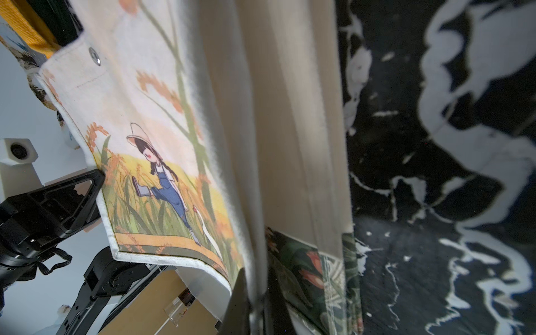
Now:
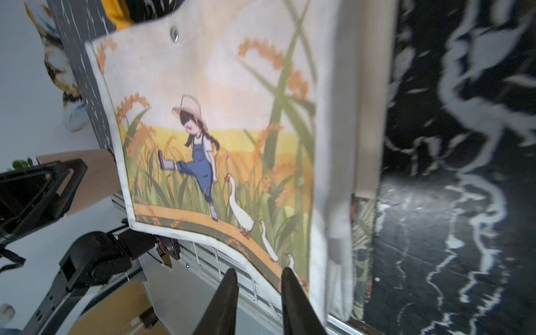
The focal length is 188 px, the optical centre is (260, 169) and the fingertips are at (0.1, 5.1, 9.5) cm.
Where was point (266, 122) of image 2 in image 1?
[196, 170]
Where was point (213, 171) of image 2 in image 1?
[182, 200]
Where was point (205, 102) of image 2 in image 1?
[149, 133]
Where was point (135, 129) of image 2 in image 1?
[106, 156]
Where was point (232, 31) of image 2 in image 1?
[124, 60]
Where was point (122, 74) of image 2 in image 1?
[73, 104]
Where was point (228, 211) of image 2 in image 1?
[206, 239]
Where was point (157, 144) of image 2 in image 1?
[129, 170]
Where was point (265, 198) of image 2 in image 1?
[225, 237]
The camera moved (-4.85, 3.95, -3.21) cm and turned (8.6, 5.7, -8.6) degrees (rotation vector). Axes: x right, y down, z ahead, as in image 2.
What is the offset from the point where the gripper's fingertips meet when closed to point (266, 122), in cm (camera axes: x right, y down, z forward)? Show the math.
Same point in image 1: (196, 170)
Lens distortion: small
Corrected for the turn = (196, 170) rotated by (-8.6, -5.7, 8.6) degrees = (172, 187)
Shift in x = 172 - 266 = -94 px
Pixels from centre = 172 - 260 = -88 px
Depth = (focal length × move right - pixels from centre × move ahead) / shift = (188 × (-4.85) - (-88) × (-3.21)) / (-94) = (-911.8 - 282.48) / (-94) = -1194.28 / (-94) = 12.7 cm
Right of the camera ≈ 0.4 cm
Down from the camera ≈ -3.0 cm
From the fingertips = (right, down, depth) - fingertips = (0.4, -3.0, 12.7) - (0.1, 5.1, 9.5) = (0.3, -8.1, 3.2) cm
Between the fingers? no
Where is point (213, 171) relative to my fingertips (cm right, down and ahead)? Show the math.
Same point in image 1: (182, 200)
Lens distortion: small
Corrected for the turn = (182, 200) rotated by (-8.6, -5.7, 8.6) degrees = (150, 217)
Shift in x = 150 - 213 = -63 px
Pixels from centre = 150 - 260 = -110 px
Depth = (focal length × move right - pixels from centre × move ahead) / shift = (188 × (-4.85) - (-110) × (-3.21)) / (-63) = (-911.8 - 353.1) / (-63) = -1264.9 / (-63) = 20.1 cm
Right of the camera = (x - centre x) × depth / focal length = (213 - 260) × 20.1 / 188 = -5.0 cm
Down from the camera = (y - centre y) × depth / focal length = (171 - 169) × 20.1 / 188 = 0.2 cm
From the fingertips = (right, down, depth) - fingertips = (-5.0, 0.2, 20.1) - (0.1, 5.1, 9.5) = (-5.1, -4.9, 10.6) cm
Between the fingers? no
